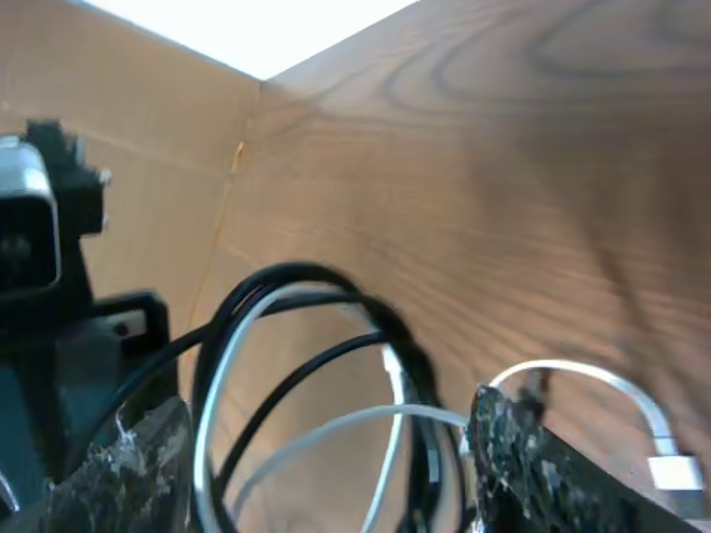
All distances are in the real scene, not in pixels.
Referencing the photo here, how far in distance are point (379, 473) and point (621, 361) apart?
21.4 cm

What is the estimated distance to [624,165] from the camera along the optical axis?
0.29 metres

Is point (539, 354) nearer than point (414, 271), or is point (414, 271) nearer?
point (539, 354)

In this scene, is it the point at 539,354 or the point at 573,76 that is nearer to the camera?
the point at 539,354

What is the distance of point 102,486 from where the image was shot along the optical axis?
0.06 meters

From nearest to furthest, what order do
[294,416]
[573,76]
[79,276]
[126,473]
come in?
[126,473], [79,276], [573,76], [294,416]

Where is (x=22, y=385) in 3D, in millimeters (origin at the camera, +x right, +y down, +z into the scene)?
(-100, 36, 137)

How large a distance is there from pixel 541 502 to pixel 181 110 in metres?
0.98

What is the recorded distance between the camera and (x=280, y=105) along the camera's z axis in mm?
827

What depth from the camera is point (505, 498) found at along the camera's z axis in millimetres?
82

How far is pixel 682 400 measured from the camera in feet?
0.77

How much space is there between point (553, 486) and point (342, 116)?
1.940 ft

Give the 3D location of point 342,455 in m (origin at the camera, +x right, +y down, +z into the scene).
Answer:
(-0.012, 0.172, 0.440)

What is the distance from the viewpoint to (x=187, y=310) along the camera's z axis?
0.98 m

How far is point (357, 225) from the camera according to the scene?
517 millimetres

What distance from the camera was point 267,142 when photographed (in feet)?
2.76

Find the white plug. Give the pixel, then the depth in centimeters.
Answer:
[676, 474], 22.9 centimeters
